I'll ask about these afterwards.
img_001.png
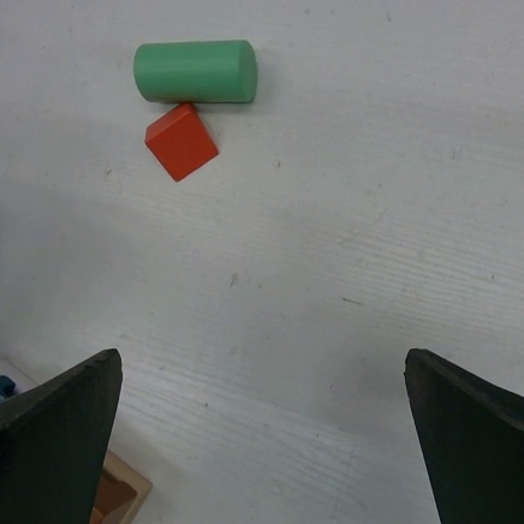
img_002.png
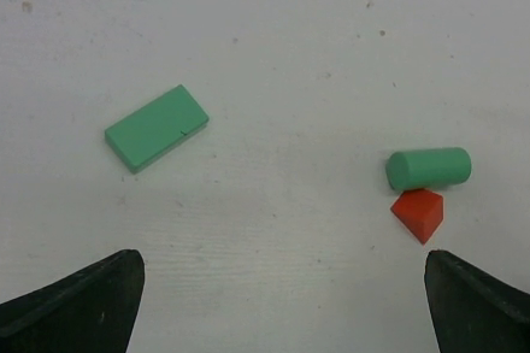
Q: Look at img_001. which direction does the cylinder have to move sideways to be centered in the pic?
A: Right
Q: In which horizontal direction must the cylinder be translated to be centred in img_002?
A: Left
